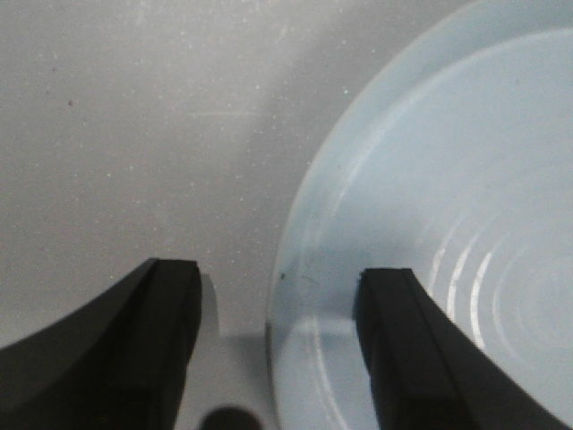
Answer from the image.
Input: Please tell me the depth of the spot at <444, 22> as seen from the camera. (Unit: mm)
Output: 122
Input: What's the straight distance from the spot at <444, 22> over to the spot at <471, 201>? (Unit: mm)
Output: 51
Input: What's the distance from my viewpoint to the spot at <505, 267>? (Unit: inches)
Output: 5.2
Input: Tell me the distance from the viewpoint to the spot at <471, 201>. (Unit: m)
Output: 0.129
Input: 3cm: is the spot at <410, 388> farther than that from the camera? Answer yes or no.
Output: yes
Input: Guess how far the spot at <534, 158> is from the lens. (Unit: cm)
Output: 13.0
